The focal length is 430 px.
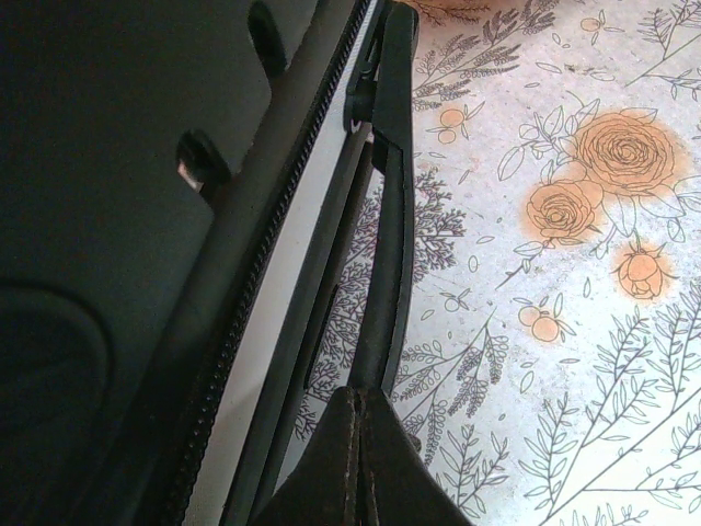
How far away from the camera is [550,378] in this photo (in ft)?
0.520

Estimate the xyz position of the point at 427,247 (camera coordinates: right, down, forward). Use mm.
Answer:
(33, -6, 185)

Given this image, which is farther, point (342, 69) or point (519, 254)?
point (519, 254)

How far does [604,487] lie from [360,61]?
15.9 cm

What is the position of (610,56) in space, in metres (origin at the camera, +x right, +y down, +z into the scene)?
(0.126, -0.100, 0.205)

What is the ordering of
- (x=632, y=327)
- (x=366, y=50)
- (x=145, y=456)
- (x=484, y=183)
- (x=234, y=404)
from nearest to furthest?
(x=145, y=456)
(x=234, y=404)
(x=366, y=50)
(x=632, y=327)
(x=484, y=183)

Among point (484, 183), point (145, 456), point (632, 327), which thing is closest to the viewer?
point (145, 456)

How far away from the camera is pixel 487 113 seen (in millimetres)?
204

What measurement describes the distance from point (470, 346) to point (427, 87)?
13.1 centimetres

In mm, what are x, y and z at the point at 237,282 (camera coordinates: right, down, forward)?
(-22, 4, 81)

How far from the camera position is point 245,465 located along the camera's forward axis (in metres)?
0.104

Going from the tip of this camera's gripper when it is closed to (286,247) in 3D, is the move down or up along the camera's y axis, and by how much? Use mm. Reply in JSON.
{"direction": "up", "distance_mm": 36}

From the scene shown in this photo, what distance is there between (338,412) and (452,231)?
124 mm

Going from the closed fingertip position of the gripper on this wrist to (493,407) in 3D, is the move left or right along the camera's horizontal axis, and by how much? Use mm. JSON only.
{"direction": "right", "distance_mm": 51}

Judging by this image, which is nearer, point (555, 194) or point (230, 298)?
point (230, 298)

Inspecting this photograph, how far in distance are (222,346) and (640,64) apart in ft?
0.755

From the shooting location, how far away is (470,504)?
0.148 metres

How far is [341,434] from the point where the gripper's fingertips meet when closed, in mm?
27

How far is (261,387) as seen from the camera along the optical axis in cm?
10.5

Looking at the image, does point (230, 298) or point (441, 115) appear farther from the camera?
point (441, 115)

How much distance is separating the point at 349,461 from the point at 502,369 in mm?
116

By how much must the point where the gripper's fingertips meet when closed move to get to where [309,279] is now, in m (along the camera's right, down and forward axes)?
(-0.013, -0.028, 0.024)

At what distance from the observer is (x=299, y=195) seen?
0.102 metres

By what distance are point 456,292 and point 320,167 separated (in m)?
0.090

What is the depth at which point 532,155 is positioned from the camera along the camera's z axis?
0.632 feet

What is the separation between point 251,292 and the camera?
86mm

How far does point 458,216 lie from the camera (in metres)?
0.187
